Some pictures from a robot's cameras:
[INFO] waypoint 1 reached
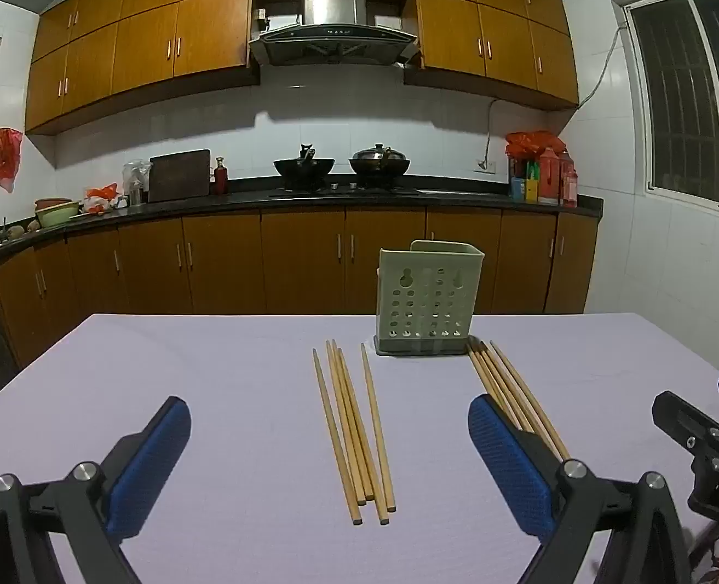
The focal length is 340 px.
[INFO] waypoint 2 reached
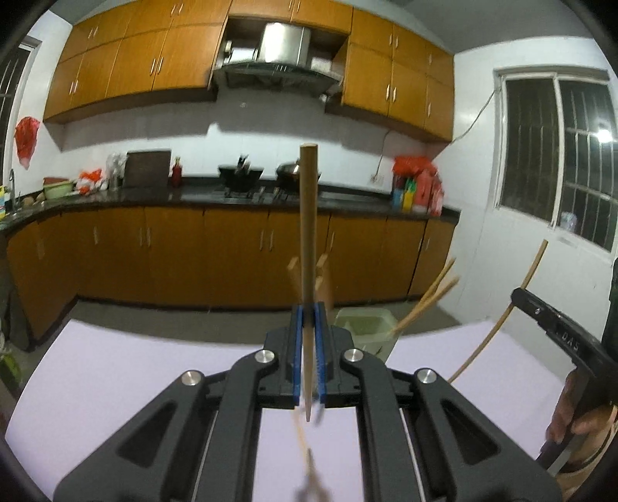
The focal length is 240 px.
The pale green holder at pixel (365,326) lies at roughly 0.37 meters from the camera.
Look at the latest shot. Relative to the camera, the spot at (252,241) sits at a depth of 1.39 meters.
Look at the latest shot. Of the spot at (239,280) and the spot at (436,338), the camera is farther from the spot at (239,280).
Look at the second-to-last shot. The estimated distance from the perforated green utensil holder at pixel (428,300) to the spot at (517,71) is 1.95 meters.
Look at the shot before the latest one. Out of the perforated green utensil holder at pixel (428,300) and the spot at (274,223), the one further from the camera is the spot at (274,223).
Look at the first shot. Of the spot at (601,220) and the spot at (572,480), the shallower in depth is the spot at (572,480).
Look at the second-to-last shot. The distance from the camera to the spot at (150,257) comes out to 1.43 meters.
